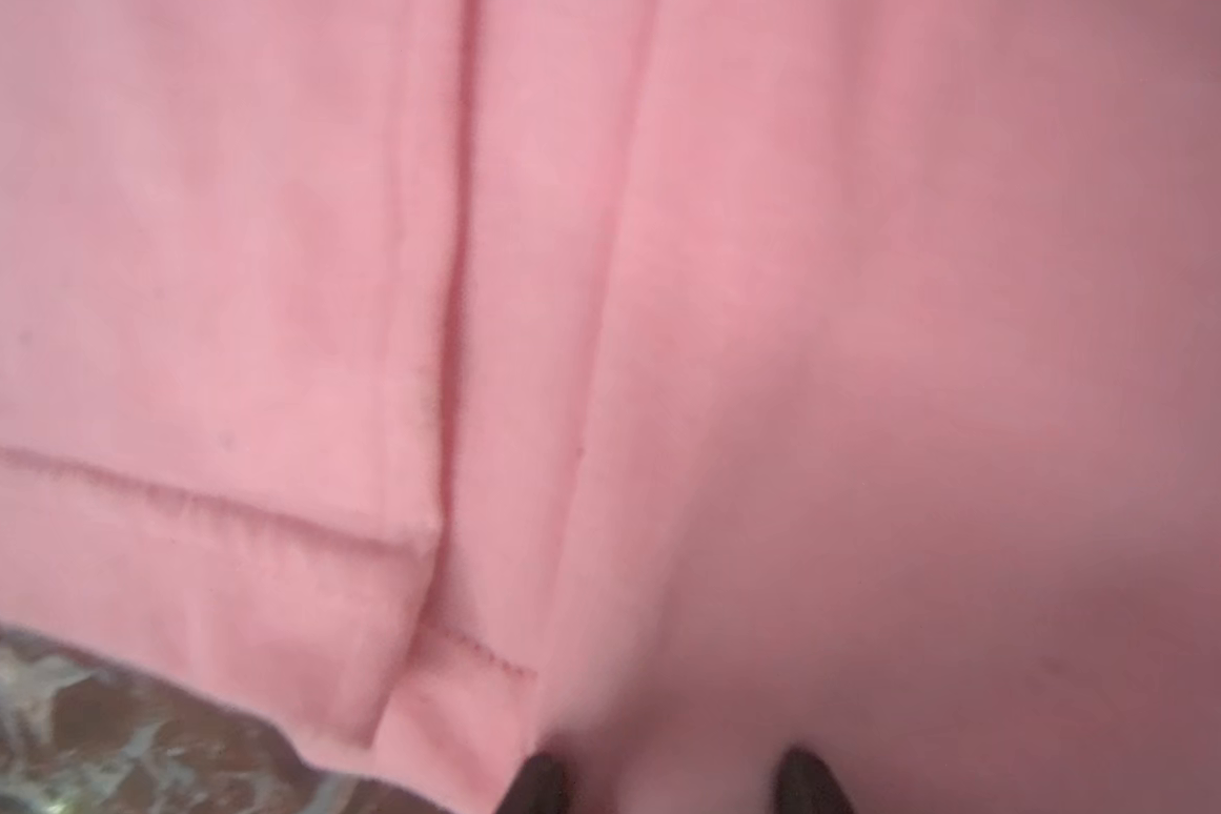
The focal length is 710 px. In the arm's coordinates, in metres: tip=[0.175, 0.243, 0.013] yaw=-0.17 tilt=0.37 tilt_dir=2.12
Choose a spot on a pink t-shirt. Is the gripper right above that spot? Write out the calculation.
Pink t-shirt: at (664, 261)
Where the gripper would land: (656, 786)
Offset right in the image ≈ 0.000 m
Offset up in the image ≈ 0.064 m
Image right, in the arm's axes = (cos(yaw), sin(yaw)) = (cos(-0.17), sin(-0.17)) = (0.986, -0.169)
Image up, in the arm's axes = (-sin(yaw), cos(yaw)) = (0.169, 0.986)
Move = offset right × image right + offset up × image up = 0.000 × (0.986, -0.169) + 0.064 × (0.169, 0.986) = (0.011, 0.063) m
Target = tip + move = (0.175, 0.243) + (0.011, 0.063) = (0.186, 0.306) m
Length of the move = √(0.011² + 0.063²) = 0.064 m
Lined up (within 0.02 m)? 0.064 ≥ 0.02, so no
